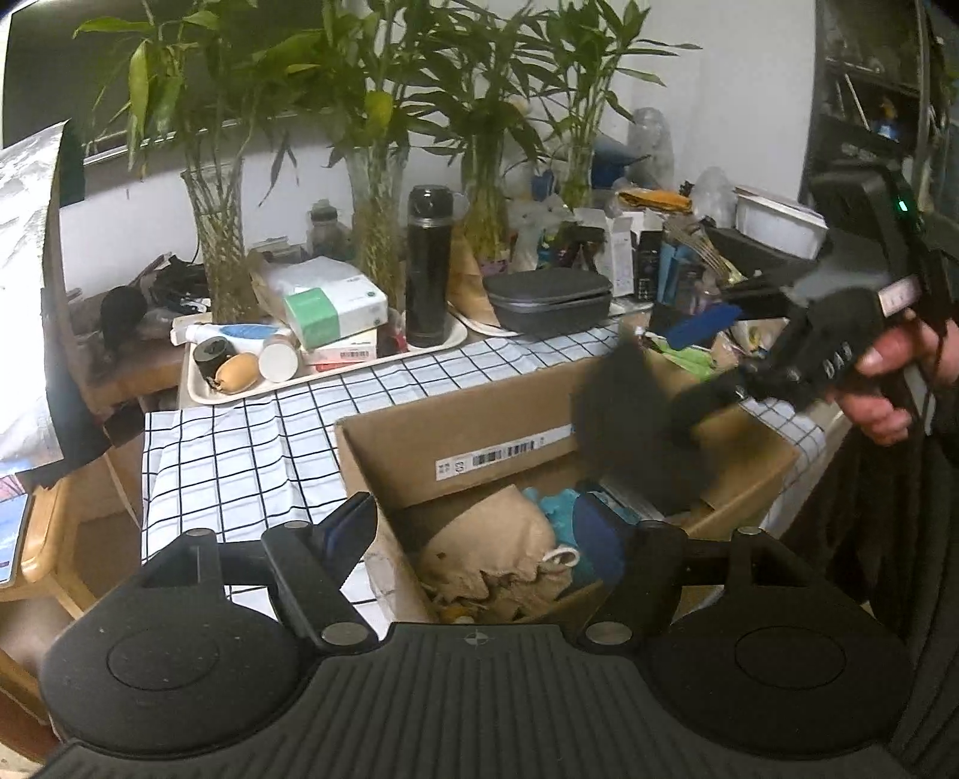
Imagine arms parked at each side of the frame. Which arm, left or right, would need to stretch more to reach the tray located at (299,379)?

right

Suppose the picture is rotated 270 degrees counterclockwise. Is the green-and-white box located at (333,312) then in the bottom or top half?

top

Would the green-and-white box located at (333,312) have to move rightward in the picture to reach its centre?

yes

